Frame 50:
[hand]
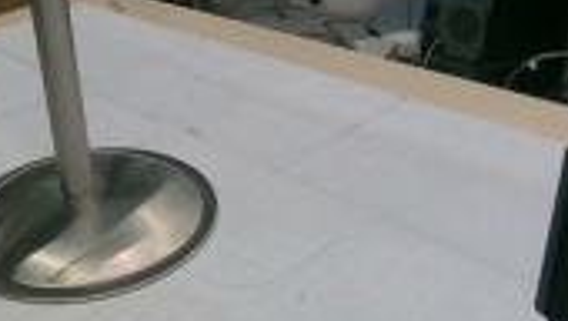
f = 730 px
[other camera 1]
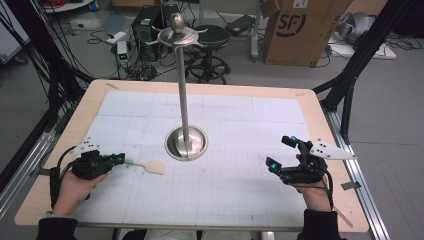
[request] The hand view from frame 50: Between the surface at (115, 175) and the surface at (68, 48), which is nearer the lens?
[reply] The surface at (68, 48) is nearer.
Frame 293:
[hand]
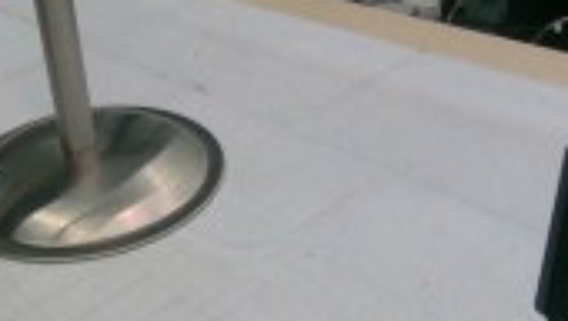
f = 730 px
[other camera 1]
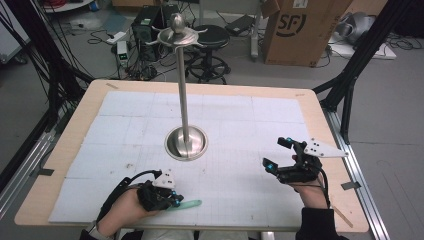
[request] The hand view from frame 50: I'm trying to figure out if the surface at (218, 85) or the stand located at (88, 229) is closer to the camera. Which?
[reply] The nearer one is the stand located at (88, 229).
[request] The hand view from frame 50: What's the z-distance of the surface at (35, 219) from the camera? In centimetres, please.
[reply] Looks like 37.6 centimetres.
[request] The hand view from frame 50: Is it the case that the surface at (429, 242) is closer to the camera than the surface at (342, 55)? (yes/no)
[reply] yes
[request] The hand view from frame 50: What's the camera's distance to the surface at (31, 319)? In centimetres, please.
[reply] I'd say 31.4 centimetres.
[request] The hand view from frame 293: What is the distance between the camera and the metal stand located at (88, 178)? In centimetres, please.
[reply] Roughly 36.1 centimetres from the viewpoint.
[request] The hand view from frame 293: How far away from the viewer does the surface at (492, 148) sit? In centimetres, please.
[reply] Around 39.1 centimetres.
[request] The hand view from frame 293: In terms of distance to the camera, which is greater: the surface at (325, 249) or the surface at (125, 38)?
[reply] The surface at (125, 38) is the farther one.
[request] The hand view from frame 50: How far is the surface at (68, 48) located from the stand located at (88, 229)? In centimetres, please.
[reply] Straight line: 9.5 centimetres.
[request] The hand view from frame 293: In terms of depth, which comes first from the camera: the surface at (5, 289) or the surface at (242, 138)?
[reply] The surface at (5, 289) sits closer.
